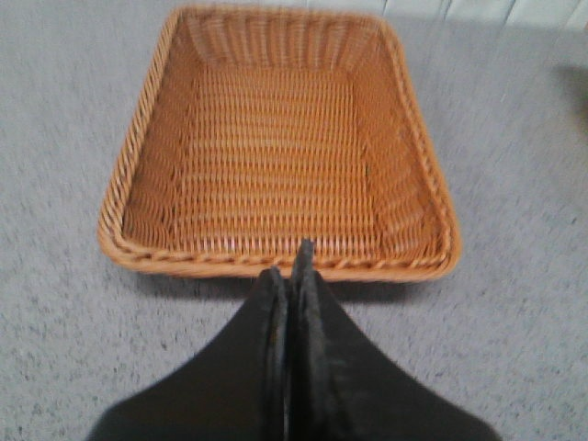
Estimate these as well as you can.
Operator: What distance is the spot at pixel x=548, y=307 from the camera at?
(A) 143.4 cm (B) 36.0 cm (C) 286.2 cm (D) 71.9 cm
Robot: (B) 36.0 cm
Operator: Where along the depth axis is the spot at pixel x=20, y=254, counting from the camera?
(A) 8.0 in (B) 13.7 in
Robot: (B) 13.7 in
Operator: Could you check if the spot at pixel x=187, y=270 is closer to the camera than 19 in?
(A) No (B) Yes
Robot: (B) Yes
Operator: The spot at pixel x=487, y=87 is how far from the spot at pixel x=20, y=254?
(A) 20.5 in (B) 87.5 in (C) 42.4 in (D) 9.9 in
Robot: (A) 20.5 in
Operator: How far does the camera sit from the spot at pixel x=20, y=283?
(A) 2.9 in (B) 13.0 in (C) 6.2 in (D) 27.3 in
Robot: (B) 13.0 in
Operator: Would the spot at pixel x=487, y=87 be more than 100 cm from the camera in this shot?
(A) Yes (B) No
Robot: (B) No
